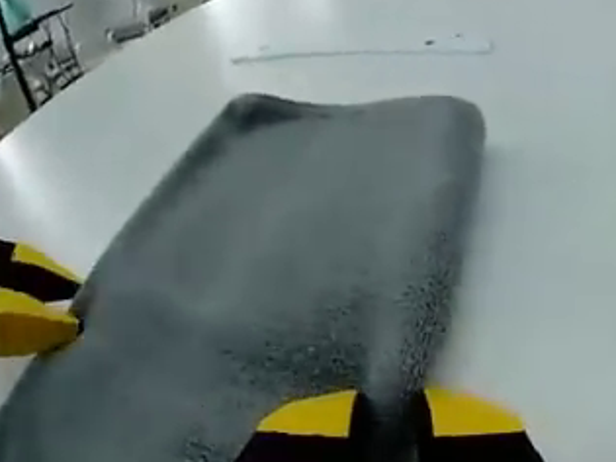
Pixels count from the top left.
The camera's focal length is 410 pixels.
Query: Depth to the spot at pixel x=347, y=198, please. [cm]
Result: 19.0cm
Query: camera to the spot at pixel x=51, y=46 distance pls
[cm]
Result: 181.4cm
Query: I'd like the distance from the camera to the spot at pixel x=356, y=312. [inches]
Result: 5.7in
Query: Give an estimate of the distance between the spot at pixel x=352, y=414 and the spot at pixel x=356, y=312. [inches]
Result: 2.0in
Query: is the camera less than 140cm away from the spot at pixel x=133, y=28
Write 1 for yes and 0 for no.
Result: 0
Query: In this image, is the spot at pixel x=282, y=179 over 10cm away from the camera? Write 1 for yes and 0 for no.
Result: 1
